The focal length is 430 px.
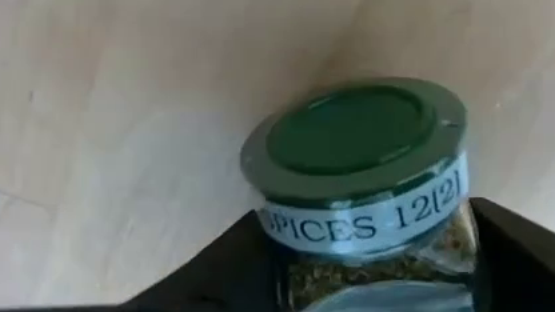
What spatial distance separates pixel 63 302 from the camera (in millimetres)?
152

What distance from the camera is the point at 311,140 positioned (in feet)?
0.276

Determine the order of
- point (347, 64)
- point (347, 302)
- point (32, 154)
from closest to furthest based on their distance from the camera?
point (347, 302) < point (347, 64) < point (32, 154)

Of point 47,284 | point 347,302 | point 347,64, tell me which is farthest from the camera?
point 47,284

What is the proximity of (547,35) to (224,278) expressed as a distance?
8.7 cm

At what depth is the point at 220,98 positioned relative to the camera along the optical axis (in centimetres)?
10.7

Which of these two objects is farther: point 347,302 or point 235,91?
point 235,91

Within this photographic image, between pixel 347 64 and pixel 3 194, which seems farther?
pixel 3 194

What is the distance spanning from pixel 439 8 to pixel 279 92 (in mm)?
42

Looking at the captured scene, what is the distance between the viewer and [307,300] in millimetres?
78

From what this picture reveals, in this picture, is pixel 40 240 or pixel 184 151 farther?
pixel 40 240

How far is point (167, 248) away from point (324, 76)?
7.3 cm

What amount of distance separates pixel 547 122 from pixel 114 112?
0.110m

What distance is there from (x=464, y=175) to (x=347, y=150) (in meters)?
0.022

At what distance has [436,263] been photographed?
0.241 feet

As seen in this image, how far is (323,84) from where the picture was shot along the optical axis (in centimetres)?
10.3

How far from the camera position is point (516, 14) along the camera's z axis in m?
0.090

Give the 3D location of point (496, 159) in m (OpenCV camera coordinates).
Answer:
(0.059, 0.001, 0.110)

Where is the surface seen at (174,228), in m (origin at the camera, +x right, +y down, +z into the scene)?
(-0.030, 0.021, 0.132)

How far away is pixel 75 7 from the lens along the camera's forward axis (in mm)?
98

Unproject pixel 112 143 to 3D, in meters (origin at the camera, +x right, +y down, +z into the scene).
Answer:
(-0.042, -0.003, 0.117)

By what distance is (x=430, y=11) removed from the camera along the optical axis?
91 millimetres

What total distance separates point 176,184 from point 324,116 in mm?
53
